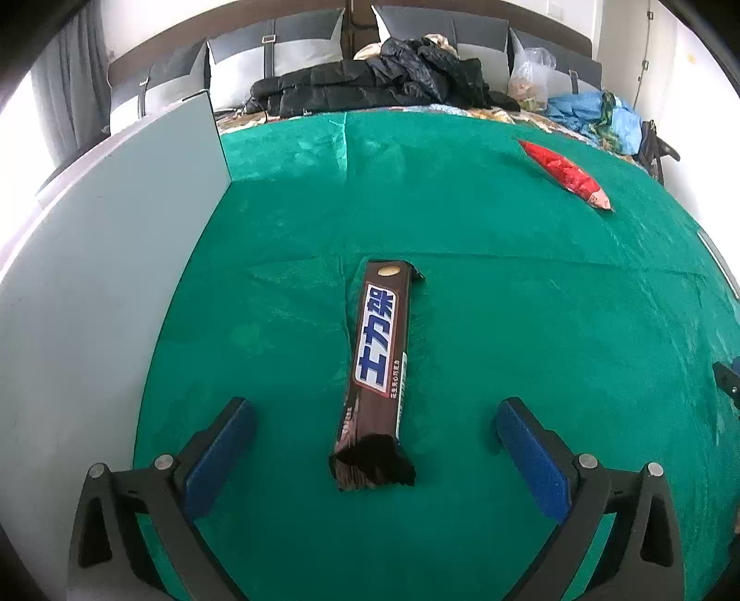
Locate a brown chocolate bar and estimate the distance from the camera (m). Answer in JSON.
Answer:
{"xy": [380, 365], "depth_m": 0.100}

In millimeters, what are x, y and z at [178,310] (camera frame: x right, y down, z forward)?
(-117, -4, 141)

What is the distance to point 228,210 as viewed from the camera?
7.83 inches

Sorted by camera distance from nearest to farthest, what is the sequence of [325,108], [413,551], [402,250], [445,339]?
[413,551], [445,339], [402,250], [325,108]

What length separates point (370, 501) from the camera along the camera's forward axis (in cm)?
9.0

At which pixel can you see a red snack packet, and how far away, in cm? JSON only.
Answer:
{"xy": [567, 178], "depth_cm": 22.1}

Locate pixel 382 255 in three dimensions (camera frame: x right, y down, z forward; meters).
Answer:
(0.004, -0.035, 0.163)

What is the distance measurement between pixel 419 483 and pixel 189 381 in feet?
0.375

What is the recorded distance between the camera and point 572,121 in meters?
0.737

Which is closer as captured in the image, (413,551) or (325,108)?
(413,551)

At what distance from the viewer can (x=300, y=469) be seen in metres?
0.097

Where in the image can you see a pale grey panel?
(107, 259)

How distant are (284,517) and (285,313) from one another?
96mm

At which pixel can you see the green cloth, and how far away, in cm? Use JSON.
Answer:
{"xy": [532, 300], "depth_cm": 14.5}

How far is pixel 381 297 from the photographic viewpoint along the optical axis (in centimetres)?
12.2

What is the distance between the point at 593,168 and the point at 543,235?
29.0 cm

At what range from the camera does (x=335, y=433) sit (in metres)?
0.106

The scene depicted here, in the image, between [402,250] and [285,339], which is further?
[402,250]

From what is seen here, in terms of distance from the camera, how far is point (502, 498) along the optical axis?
0.088 metres

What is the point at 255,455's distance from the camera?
99mm

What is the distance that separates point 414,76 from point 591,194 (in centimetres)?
69.7
